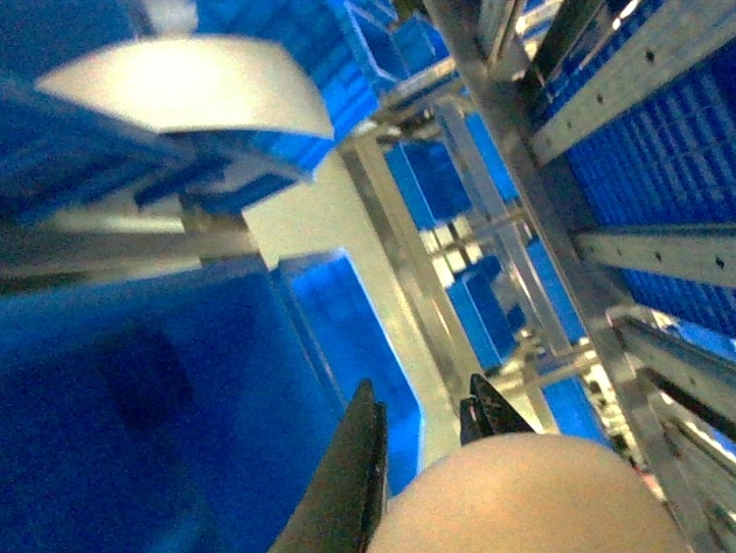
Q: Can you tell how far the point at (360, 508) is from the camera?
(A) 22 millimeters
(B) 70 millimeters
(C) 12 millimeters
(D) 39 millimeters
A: B
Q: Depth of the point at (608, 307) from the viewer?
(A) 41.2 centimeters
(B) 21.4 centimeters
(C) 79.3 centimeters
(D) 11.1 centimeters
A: C
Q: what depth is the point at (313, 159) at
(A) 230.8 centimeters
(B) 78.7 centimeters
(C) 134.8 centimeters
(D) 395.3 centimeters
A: B
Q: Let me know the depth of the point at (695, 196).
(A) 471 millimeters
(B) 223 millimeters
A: A
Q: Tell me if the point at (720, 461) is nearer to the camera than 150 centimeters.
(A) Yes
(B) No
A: A
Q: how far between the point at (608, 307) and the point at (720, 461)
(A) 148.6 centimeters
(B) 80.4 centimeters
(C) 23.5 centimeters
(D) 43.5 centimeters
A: C
